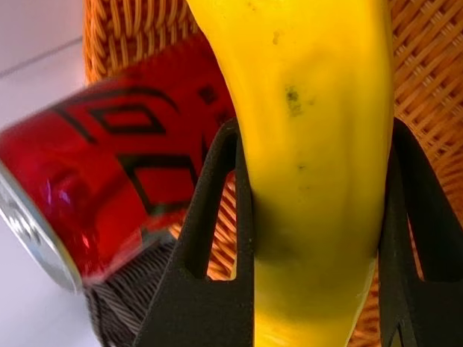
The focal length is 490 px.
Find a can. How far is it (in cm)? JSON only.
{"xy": [90, 170], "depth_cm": 15.3}
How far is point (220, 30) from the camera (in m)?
0.08
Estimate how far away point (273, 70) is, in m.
0.08
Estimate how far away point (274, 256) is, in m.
0.11
